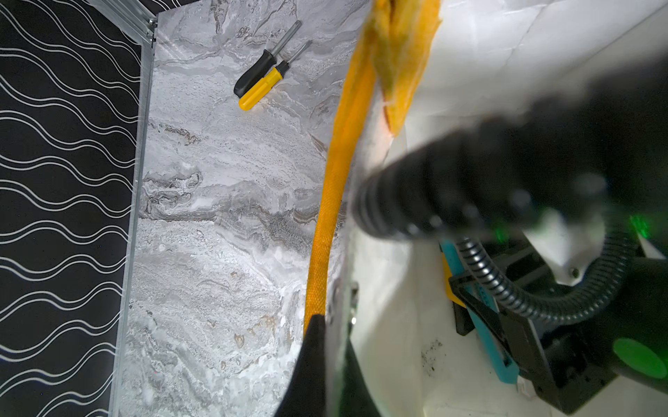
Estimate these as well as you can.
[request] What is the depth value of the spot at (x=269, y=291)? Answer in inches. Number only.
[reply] 11.7
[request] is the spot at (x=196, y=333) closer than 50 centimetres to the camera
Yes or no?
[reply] yes
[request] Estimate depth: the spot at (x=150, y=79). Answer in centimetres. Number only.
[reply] 43.0
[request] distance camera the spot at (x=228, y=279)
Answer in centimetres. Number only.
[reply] 31.1
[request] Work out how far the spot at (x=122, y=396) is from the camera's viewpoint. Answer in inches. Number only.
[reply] 12.5
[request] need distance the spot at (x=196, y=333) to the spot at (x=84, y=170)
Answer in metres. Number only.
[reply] 0.290
